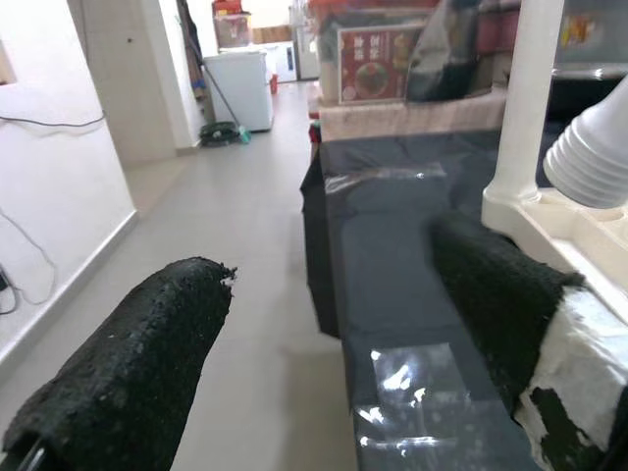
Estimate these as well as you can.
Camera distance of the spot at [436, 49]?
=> Maybe 104.3 centimetres.
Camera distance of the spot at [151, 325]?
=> Maybe 6.9 centimetres.
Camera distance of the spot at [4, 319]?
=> Maybe 126.9 centimetres.
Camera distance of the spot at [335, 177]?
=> Maybe 61.6 centimetres.
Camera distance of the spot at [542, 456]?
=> Maybe 6.7 centimetres.
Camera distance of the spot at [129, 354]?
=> Maybe 6.2 centimetres.
